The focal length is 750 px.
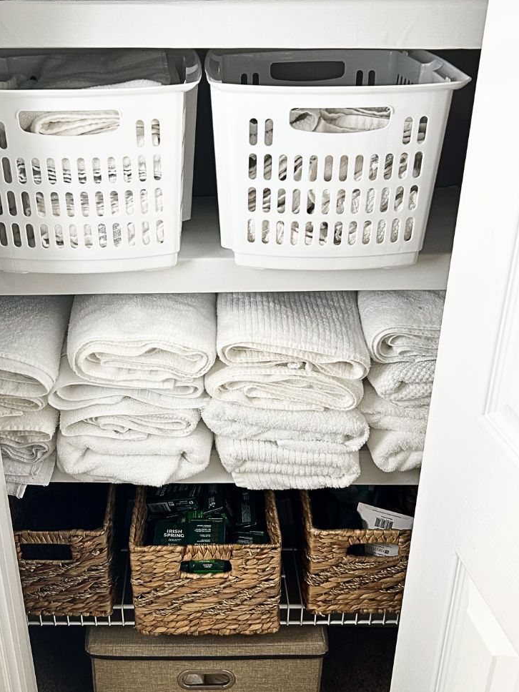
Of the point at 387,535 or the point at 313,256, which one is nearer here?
the point at 313,256

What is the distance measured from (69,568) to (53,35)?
2.64 ft

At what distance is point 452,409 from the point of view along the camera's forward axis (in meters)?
0.86

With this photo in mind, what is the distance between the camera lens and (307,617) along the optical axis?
136 centimetres

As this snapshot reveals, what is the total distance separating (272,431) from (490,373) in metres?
0.45

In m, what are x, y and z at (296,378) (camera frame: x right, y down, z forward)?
(0.05, 0.05, 1.11)

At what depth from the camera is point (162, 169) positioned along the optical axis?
0.92m

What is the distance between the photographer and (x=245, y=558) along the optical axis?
120 cm

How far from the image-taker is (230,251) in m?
1.05

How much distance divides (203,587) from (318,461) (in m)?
0.29

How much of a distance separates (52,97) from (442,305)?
0.62 m

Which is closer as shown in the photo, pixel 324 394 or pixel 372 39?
pixel 372 39

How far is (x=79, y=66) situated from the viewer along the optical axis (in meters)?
1.09

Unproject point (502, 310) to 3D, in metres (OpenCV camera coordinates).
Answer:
(0.24, -0.03, 0.73)

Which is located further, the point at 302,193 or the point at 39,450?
the point at 39,450

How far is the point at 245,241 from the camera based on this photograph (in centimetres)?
97

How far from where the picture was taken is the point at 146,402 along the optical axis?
3.65 feet

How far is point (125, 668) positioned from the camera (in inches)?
51.3

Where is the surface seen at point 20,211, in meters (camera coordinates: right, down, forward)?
(-0.30, -0.17, 0.94)

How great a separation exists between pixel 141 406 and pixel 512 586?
1.92ft

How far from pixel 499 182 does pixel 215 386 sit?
518 mm
